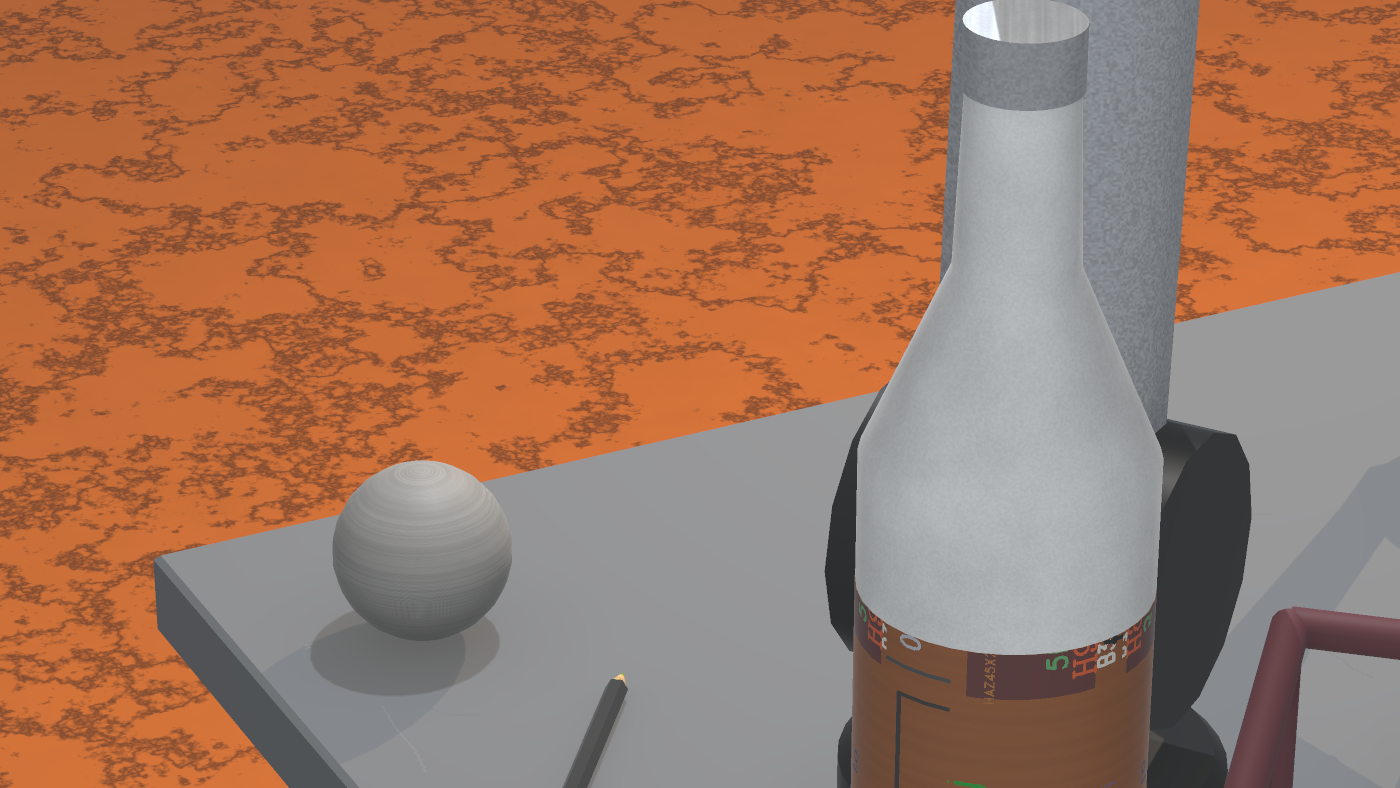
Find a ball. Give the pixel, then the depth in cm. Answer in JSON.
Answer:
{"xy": [422, 550], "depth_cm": 133.5}

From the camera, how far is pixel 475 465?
3124 millimetres

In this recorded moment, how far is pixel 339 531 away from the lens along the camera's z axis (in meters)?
1.35

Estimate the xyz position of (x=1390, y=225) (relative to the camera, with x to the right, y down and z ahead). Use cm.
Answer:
(56.2, -13.7, 351.4)

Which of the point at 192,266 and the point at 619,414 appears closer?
the point at 619,414

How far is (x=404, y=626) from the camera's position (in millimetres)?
1348

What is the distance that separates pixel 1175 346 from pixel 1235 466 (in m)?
0.36

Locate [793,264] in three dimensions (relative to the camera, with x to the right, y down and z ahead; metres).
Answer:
(0.075, -0.103, 3.443)

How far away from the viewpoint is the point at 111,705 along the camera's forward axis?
9.230ft

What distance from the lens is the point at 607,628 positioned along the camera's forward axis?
1.38 m

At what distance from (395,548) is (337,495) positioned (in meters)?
1.75

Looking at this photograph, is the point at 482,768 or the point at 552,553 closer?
the point at 482,768

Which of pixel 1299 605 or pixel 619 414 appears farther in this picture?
pixel 619 414

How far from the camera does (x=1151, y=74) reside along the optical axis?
1133 mm

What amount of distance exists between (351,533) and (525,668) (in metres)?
0.07

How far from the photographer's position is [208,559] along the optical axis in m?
1.42

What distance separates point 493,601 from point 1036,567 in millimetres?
345

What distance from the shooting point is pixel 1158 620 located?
46.32 inches
